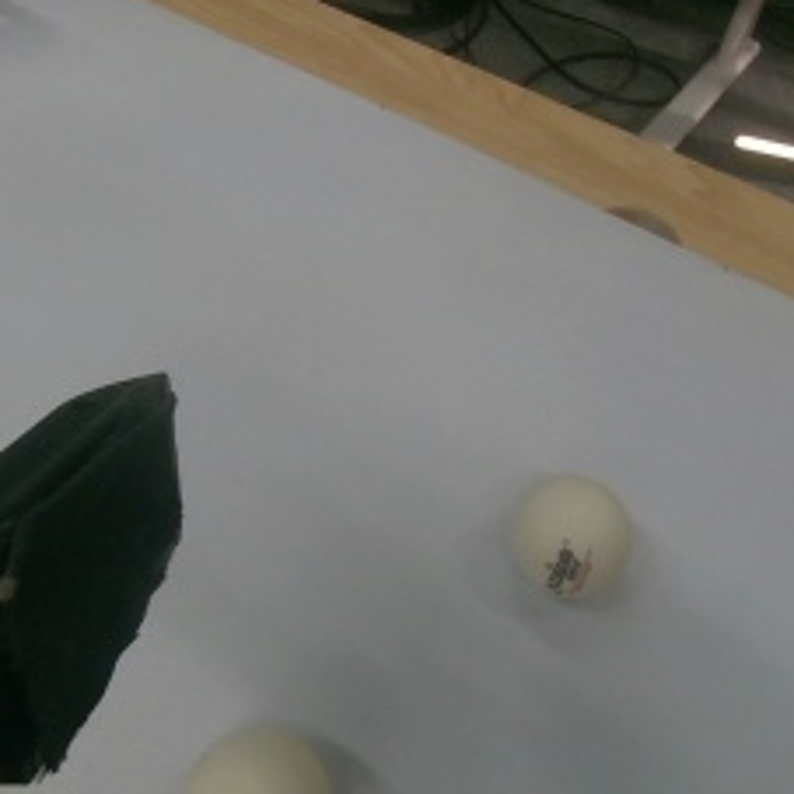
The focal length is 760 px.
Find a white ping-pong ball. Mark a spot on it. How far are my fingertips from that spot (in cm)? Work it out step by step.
Where the fingertips would meet: pixel (485, 431), depth ≈ 11.2 cm
White ping-pong ball: pixel (571, 526), depth ≈ 23.5 cm
Forward = object depth - fingertip depth = 23.5 - 11.2 = 12.3 cm
Right of the fingertips ≈ 3.7 cm
Down from the fingertips ≈ 3.8 cm
Total distance = √(forward² + right² + down²) = √(12.3² + 3.7² + 3.8²) = 13.4 cm
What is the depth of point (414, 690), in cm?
23.8
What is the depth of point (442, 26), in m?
1.653
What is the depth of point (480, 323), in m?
0.330
